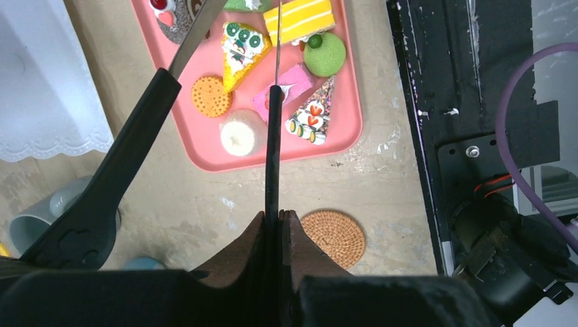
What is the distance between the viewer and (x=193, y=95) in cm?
33.9

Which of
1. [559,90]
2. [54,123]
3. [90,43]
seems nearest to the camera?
[559,90]

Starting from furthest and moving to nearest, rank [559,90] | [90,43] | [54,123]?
[54,123], [90,43], [559,90]

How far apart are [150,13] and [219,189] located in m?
0.22

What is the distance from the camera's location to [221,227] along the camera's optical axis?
0.42 meters

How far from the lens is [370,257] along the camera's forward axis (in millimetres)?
399

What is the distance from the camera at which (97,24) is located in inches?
13.35

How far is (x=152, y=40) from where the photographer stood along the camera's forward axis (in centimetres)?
33.0

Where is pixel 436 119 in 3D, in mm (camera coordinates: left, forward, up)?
(-154, 313, 50)

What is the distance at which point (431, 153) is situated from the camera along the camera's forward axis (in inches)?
12.91

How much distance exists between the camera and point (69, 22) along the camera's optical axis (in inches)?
13.05

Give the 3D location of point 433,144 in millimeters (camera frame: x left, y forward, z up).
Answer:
(-156, 324, 24)

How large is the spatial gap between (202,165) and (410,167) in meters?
0.26

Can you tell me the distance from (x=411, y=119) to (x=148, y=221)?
1.284 ft

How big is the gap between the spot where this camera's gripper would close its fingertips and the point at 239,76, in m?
0.20

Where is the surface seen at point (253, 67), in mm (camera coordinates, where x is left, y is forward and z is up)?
(41, 305, 104)

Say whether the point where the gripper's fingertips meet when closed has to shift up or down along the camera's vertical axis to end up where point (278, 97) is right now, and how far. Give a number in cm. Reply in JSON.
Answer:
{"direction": "up", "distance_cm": 6.0}

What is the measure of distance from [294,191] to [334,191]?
0.05 m

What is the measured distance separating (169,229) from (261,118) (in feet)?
0.77

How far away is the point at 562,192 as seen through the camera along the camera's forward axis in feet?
1.04

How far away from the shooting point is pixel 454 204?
341mm

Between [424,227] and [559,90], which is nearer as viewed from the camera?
[559,90]

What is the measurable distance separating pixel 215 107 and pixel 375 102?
18.2 cm

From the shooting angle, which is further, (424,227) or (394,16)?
(424,227)

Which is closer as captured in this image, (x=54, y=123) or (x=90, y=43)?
(x=90, y=43)

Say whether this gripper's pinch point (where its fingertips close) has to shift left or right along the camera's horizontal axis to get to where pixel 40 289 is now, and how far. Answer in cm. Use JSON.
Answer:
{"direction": "left", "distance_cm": 2.0}

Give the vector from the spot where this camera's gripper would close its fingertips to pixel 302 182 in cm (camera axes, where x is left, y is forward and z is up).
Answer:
(-1.9, 22.4, 0.5)
